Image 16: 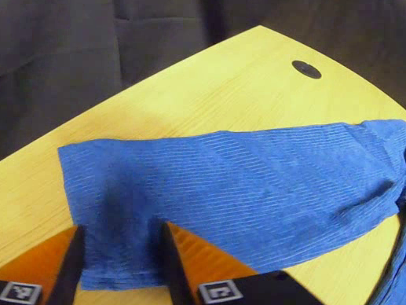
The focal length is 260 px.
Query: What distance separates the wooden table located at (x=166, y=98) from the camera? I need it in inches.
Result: 11.1 in
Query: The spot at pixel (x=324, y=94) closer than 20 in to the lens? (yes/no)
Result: yes
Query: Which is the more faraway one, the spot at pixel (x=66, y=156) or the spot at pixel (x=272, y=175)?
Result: the spot at pixel (x=272, y=175)
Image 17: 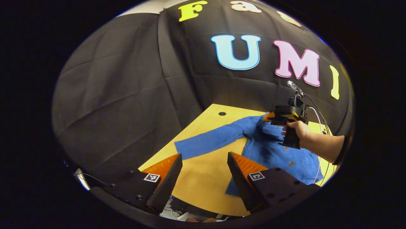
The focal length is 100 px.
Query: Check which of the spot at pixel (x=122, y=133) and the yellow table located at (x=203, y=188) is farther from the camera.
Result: the spot at pixel (x=122, y=133)
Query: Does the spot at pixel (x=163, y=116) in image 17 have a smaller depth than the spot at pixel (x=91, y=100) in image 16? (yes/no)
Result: no
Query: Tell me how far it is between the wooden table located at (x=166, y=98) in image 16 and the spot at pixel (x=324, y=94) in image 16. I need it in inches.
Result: 10.6 in
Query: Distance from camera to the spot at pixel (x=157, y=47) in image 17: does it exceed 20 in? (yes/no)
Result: yes
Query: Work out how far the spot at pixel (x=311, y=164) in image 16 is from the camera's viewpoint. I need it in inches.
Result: 9.8 in
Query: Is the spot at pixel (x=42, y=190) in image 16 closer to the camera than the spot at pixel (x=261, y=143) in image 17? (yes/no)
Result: yes
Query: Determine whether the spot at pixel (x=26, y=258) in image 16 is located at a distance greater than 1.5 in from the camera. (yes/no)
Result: yes
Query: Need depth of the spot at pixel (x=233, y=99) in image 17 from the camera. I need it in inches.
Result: 30.2 in
